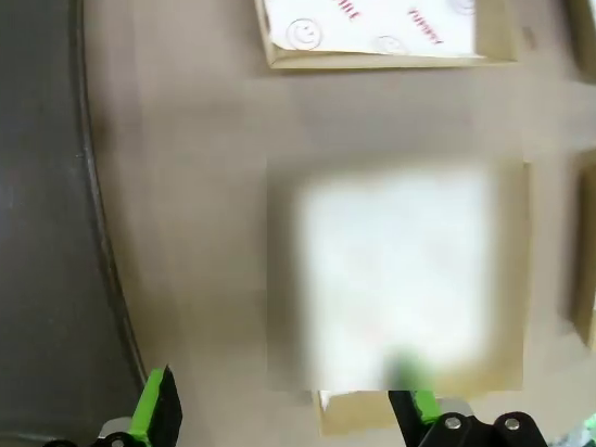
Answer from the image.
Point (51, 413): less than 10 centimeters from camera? no
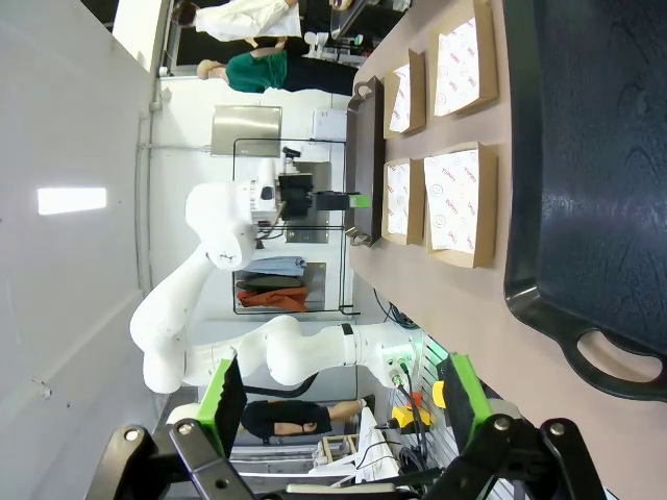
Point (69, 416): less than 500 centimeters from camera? yes
